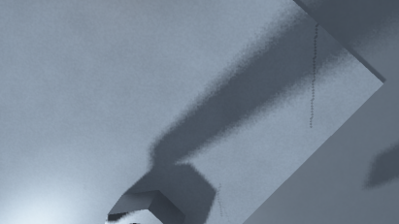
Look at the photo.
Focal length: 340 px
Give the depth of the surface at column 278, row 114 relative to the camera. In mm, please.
approximately 115 mm

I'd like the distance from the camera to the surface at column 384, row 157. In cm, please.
approximately 11.3 cm

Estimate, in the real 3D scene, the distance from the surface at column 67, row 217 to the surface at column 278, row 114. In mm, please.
approximately 93 mm

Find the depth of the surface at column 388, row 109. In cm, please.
approximately 10.8 cm

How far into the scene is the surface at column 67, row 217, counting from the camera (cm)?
approximately 14.2 cm

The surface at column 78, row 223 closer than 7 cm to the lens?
no

